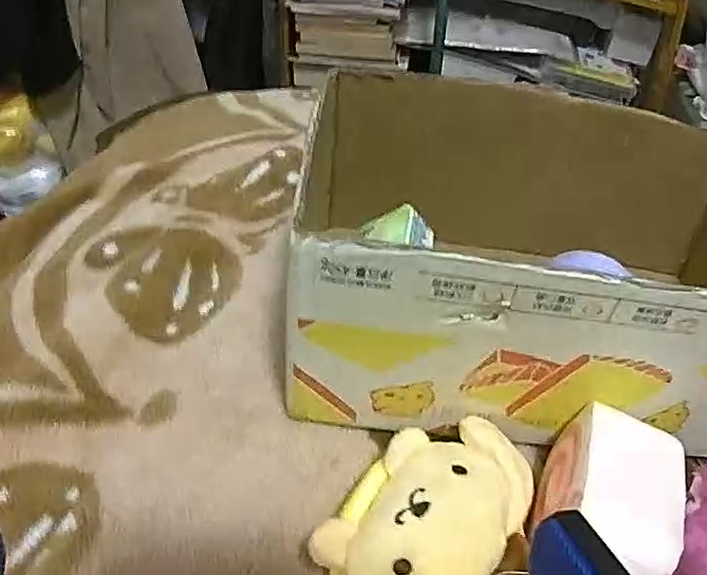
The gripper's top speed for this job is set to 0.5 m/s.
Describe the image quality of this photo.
The photo is evenly lit but somewhat soft and grainy, with little fine detail.
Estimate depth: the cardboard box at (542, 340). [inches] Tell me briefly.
Looks like 9.7 in.
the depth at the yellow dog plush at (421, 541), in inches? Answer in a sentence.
I'd estimate 8.6 in.
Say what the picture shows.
An open cardboard box printed with yellow and orange food pictures sits on a beige and brown patterned cloth, with a plush toy and other items in front of it and cluttered shelves behind.
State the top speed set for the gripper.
0.5 m/s
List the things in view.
An open cardboard box with a green item and a purple rounded item inside, a pale yellow plush toy, a white and pink block-shaped object, a dark blue object, a patterned beige and brown cloth, and shelves of stacked books or papers.
